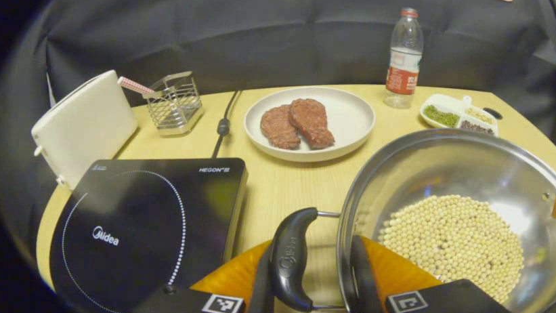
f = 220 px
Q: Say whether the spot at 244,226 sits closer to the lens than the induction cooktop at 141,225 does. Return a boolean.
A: False
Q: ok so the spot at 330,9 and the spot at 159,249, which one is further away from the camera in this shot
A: The spot at 330,9.
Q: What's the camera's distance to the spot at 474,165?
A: 0.170m.
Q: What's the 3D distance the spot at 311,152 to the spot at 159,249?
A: 0.213m.
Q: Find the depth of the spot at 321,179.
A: 0.273m.
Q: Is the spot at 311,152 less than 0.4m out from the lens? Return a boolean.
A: True
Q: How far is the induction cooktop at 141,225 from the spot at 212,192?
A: 0.087m.
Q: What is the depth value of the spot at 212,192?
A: 0.202m.
